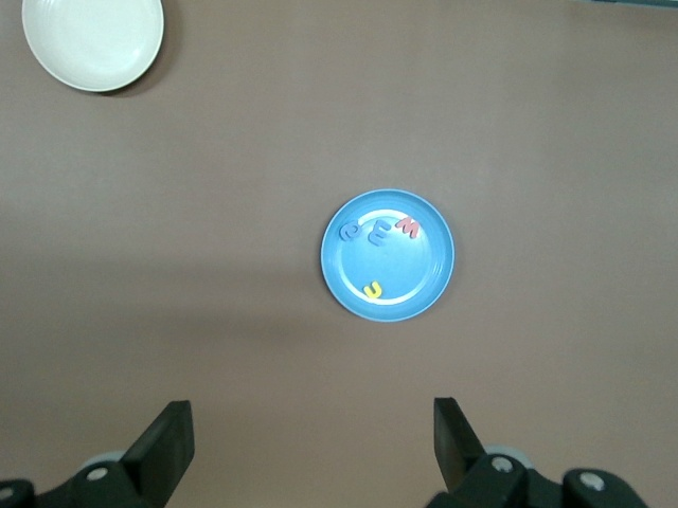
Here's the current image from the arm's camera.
The z-distance from the camera to the spot at (202,301) is 0.63 m.
The spot at (114,292) sits 0.63 m from the camera.
In this image, the depth of the spot at (652,486) is roughly 0.66 m.
In this image, the depth of the spot at (234,185) is roughly 0.62 m.
The distance from the camera to the spot at (661,378) is 0.65 m.
The distance separating the spot at (661,378) and the spot at (234,185) is roughly 0.74 m.
The real-world distance between the spot at (114,292) and the spot at (322,288) is approximately 0.32 m.
